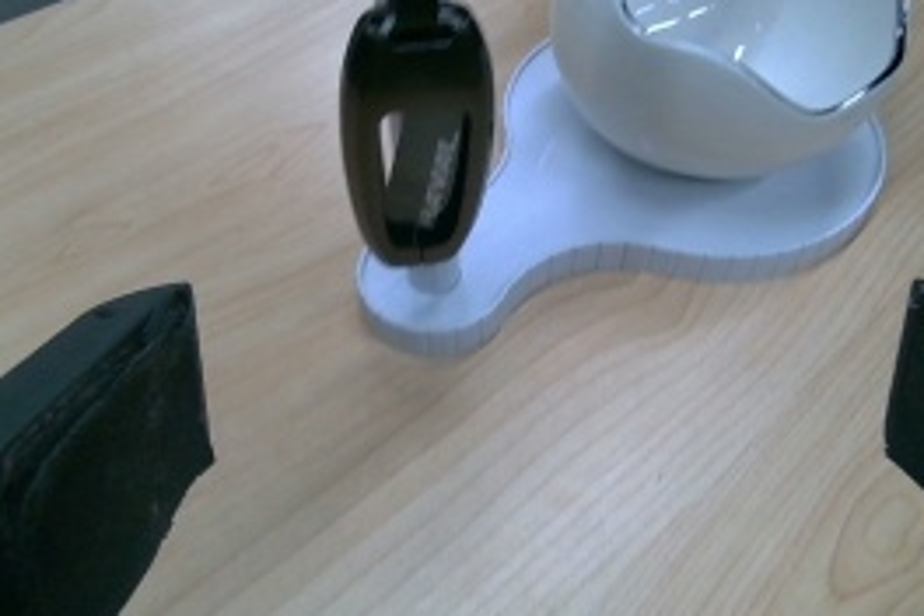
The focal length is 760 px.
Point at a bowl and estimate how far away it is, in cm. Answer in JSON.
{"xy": [726, 15], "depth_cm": 33.5}
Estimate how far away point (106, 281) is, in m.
0.296
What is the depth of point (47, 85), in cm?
37.6
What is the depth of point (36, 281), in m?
0.296
